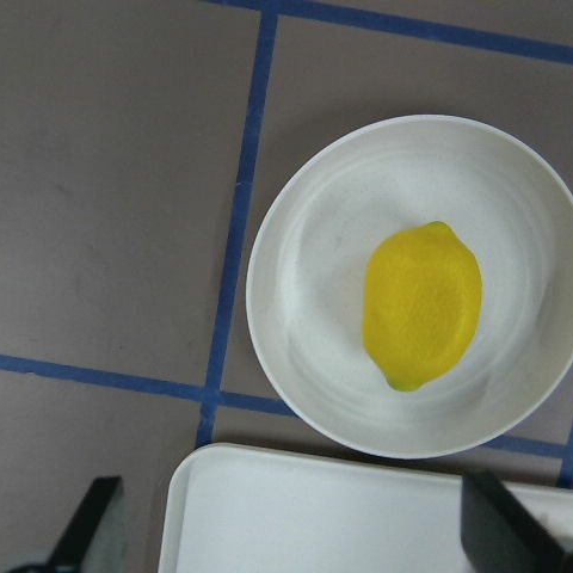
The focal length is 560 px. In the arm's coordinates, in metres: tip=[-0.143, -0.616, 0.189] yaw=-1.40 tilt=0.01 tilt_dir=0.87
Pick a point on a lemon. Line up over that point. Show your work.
Lemon: at (421, 306)
Spot straight below the gripper: (271, 355)
Gap right in the picture ≈ 0.076 m
Gap up in the picture ≈ 0.033 m
Picture right, in the arm's axes = (cos(yaw), sin(yaw)) = (cos(-1.40), sin(-1.40)) = (0.170, -0.985)
Picture up, in the arm's axes = (-sin(yaw), cos(yaw)) = (0.985, 0.170)
Move = gap right * picture right + gap up * picture up = 0.076 * (0.170, -0.985) + 0.033 * (0.985, 0.170) = (0.045, -0.069) m
New position = tip + move = (-0.143, -0.616) + (0.045, -0.069) = (-0.098, -0.685) m
Length of the move = sqrt(0.045^2 + (-0.069)^2) = 0.082 m
Lined up already (within 0.02 m)? 0.082 >= 0.02, so no
